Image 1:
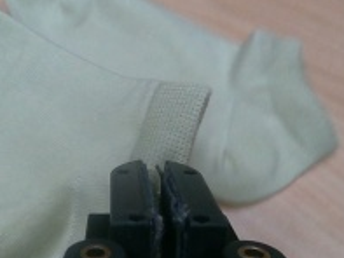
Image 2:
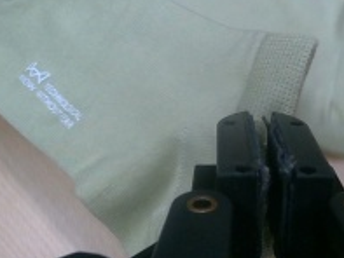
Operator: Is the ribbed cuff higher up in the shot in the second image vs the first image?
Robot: Yes.
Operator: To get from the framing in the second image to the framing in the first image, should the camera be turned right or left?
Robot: Right.
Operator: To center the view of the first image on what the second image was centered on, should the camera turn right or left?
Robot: Left.
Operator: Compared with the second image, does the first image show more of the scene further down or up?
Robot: Up.
